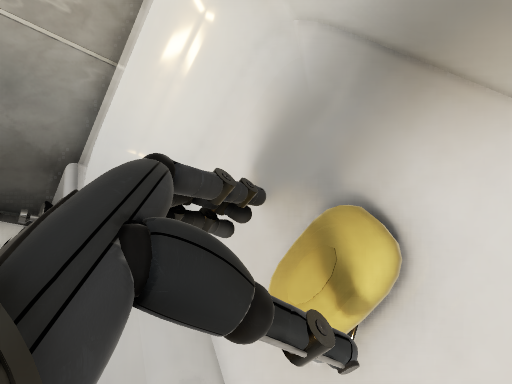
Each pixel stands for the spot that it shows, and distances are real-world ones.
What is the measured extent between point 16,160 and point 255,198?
38.1 centimetres

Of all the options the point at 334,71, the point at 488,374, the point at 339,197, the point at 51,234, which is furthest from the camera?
the point at 334,71

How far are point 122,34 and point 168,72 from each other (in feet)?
0.336

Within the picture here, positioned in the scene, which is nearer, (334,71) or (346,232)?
(346,232)

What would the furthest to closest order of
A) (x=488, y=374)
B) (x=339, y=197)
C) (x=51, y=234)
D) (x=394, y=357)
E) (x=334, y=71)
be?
(x=334, y=71) > (x=339, y=197) > (x=394, y=357) > (x=488, y=374) > (x=51, y=234)

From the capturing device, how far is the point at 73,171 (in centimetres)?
37.9

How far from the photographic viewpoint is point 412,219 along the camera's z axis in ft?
0.513

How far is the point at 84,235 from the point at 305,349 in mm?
78

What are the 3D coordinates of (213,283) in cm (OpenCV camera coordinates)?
(-1.1, 2.4, 8.1)

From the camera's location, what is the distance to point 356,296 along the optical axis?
145mm

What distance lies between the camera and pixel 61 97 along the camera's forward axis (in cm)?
37.7

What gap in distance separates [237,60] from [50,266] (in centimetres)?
27.9

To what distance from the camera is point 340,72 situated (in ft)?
0.692

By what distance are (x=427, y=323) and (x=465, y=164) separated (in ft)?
0.239

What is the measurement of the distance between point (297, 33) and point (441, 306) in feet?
0.710

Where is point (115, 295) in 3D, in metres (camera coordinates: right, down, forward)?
(-0.029, 0.022, 0.066)

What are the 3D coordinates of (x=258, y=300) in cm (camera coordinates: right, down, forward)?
(0.1, 3.2, 9.3)

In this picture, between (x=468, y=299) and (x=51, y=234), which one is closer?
(x=51, y=234)

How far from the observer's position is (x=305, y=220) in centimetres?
21.0

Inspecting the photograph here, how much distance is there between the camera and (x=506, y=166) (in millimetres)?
128

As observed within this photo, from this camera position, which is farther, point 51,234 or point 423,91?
point 423,91

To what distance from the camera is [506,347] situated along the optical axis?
11.9cm

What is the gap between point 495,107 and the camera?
0.132m
